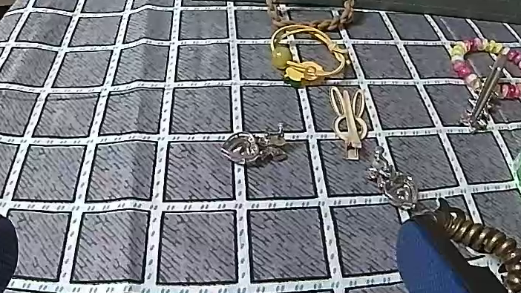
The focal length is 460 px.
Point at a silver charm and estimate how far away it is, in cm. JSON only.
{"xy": [251, 148], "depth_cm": 23.2}
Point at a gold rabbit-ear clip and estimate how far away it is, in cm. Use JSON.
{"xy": [350, 121], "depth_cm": 24.4}
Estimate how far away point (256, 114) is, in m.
0.254
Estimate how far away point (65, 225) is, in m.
0.202
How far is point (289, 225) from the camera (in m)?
0.199
